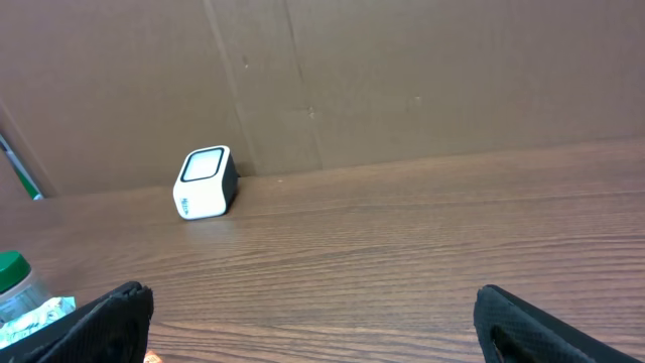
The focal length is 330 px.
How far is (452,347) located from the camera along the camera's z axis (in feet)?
0.889

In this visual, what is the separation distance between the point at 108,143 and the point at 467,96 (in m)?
0.785

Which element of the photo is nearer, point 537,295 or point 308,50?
point 537,295

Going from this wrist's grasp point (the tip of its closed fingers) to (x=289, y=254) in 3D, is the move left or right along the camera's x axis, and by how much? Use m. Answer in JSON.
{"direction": "left", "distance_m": 0.039}

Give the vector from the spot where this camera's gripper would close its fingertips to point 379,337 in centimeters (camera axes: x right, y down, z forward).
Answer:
(5.4, 10.7, 19.9)

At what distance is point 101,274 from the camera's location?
47.6cm

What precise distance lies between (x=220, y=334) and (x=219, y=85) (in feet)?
1.526

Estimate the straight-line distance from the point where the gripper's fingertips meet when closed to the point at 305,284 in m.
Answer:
0.291

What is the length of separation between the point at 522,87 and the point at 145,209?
2.389ft

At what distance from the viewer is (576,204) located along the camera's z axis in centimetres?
40.3

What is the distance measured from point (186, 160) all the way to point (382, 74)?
1.274ft

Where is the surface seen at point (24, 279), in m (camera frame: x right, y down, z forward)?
(-0.352, 0.119, 0.387)

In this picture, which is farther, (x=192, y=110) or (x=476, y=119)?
(x=192, y=110)

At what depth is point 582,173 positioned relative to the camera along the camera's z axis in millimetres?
461

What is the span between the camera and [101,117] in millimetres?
738

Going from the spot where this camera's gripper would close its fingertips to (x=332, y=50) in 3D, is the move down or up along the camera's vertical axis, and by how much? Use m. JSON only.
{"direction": "up", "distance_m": 0.257}

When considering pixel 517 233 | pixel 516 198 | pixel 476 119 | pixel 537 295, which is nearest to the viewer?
pixel 537 295

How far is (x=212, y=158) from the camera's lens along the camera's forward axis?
60.1 centimetres

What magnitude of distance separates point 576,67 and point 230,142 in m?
0.622

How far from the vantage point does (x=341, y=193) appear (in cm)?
55.7

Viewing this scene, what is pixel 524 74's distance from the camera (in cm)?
51.6

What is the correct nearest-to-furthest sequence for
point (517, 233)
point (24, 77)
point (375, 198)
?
point (517, 233) → point (375, 198) → point (24, 77)

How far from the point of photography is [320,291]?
1.175 feet

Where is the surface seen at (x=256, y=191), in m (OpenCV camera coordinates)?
(-0.121, 0.021, 0.631)

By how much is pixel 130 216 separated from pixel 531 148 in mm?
756

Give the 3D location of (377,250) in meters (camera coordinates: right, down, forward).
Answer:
(0.071, 0.086, 0.401)

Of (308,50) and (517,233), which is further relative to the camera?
(308,50)
